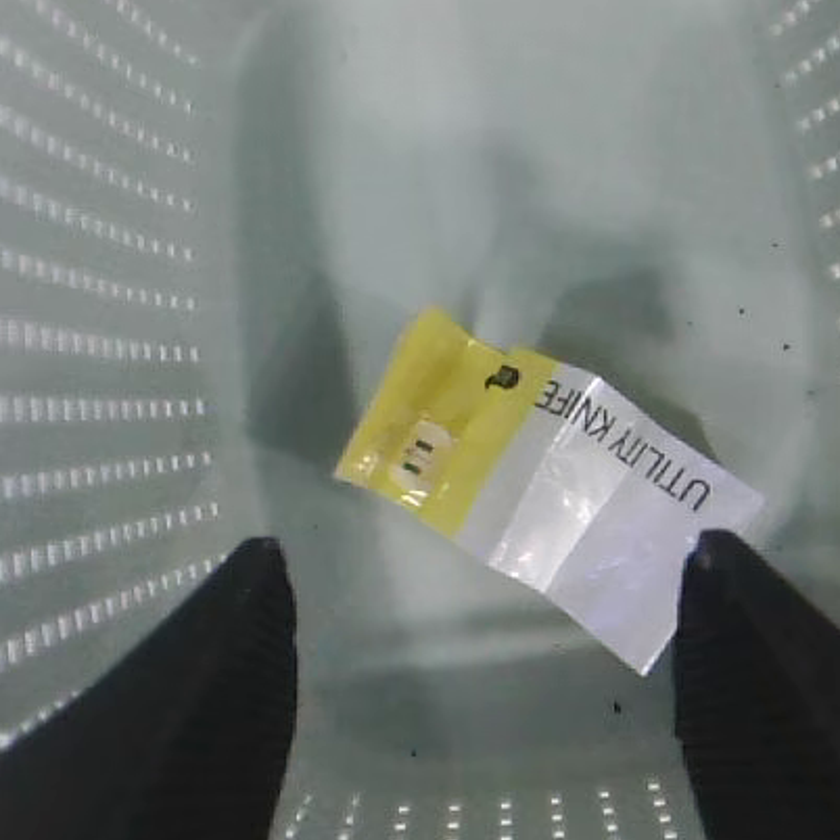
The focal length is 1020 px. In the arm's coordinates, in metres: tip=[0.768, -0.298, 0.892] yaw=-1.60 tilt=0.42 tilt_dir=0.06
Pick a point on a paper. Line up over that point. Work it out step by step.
Paper: pixel (546, 483)
Where the gripper would land: (487, 484)
Gap right in the picture ≈ 0.011 m
Gap up in the picture ≈ 0.000 m
Picture right, in the arm's axes = (cos(yaw), sin(yaw)) = (cos(-1.60), sin(-1.60)) = (-0.029, -1.000)
Picture up, in the arm's axes = (-sin(yaw), cos(yaw)) = (1.000, -0.029)
Move = gap right · picture right + gap up · picture up = 0.011 · (-0.029, -1.000) + 0.000 · (1.000, -0.029) = (0.000, -0.011) m
New position = tip + move = (0.768, -0.298) + (0.000, -0.011) = (0.768, -0.309) m
Length of the move = √(0.000² + (-0.011)²) = 0.011 m
Already lined up (within 0.02 m)? 0.011 < 0.02, so yes
